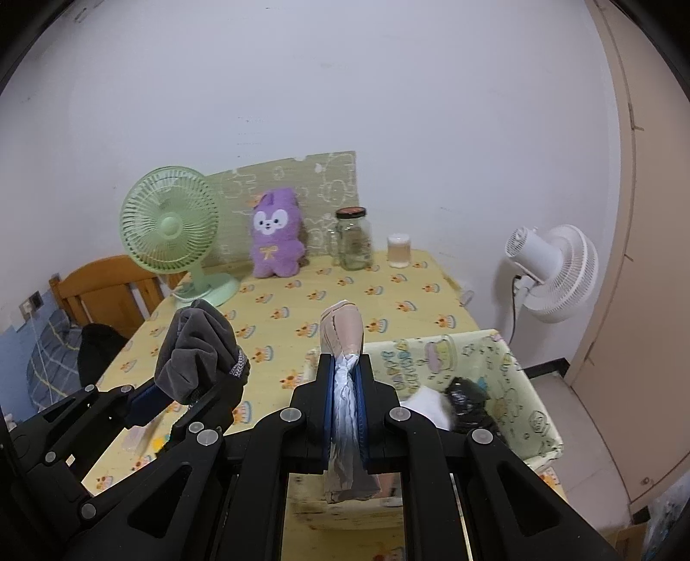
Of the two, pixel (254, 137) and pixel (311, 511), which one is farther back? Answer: Pixel (254, 137) is the farther one.
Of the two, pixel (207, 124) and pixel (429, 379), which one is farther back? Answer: Pixel (207, 124) is the farther one.
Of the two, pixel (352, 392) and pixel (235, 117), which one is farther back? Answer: Pixel (235, 117) is the farther one.
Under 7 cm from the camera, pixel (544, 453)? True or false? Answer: false
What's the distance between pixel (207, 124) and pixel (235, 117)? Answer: Somewhere around 8.5 cm.
